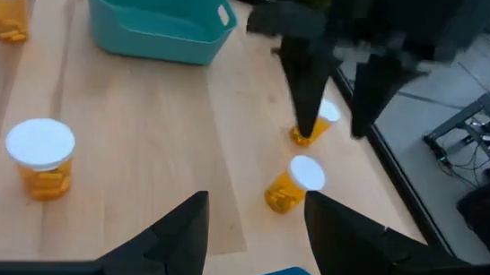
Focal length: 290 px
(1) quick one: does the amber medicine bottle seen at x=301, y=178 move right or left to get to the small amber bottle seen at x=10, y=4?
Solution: Left
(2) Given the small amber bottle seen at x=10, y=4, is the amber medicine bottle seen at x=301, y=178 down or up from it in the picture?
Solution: Down
